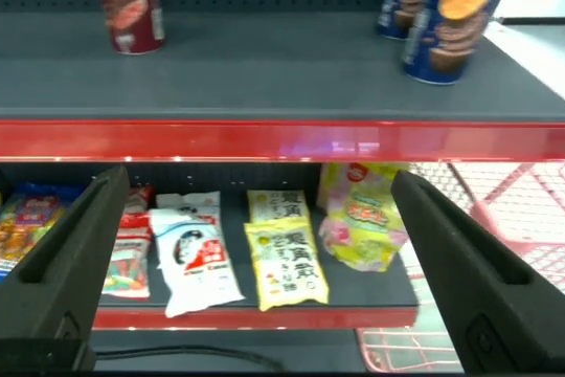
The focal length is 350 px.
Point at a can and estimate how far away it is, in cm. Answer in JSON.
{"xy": [452, 20], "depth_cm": 31.6}
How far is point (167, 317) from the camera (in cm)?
57.7
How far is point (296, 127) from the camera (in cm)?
30.9
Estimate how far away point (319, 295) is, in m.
0.597
